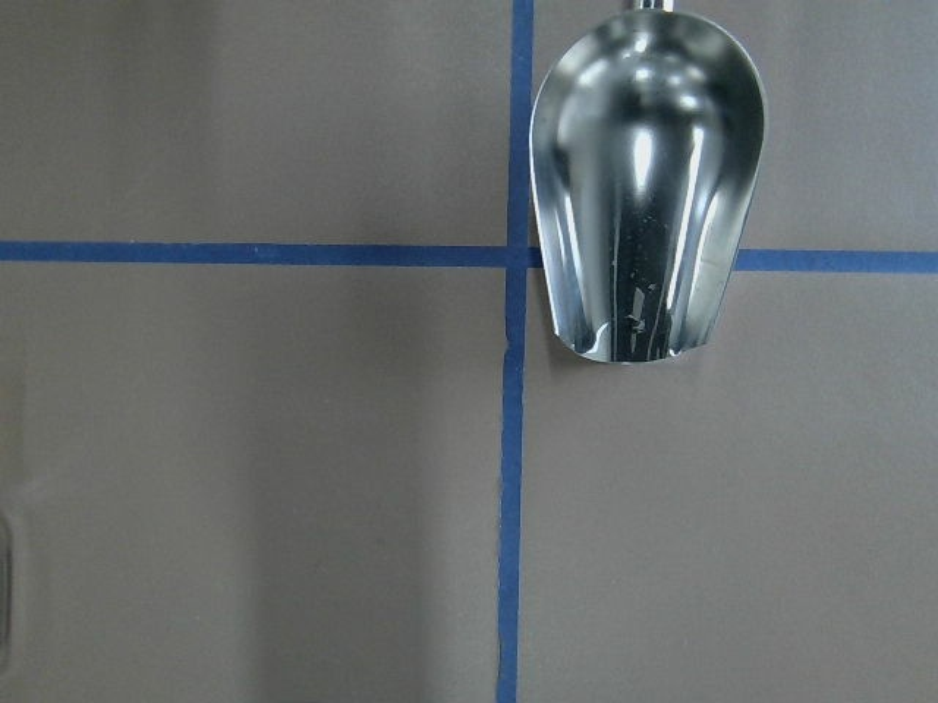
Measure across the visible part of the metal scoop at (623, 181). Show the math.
Actual span ≈ 9.3 cm
Edges: (531, 181), (755, 181)
Span in the image = 755 − 531 = 224 px
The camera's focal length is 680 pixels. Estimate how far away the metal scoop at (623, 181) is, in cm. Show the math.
Depth = focal length × actual span / span in the image = 680 × 9.3 / 224 = 28.2 cm
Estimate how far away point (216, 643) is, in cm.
33.0
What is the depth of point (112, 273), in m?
0.33
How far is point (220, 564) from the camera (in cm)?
33.0
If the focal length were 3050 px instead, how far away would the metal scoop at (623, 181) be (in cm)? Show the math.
Depth = focal length × actual span / span in the image = 3050 × 9.3 / 224 = 126.6 cm
